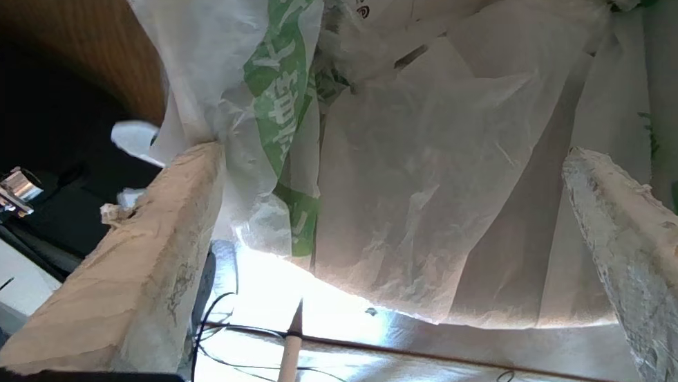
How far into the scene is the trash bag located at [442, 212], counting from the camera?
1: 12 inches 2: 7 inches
2: 7 inches
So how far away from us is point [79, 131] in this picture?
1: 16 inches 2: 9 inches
1: 16 inches
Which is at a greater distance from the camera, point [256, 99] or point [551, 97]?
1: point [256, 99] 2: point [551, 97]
2: point [551, 97]
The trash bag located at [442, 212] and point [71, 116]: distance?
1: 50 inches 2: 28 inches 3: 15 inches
3: 15 inches
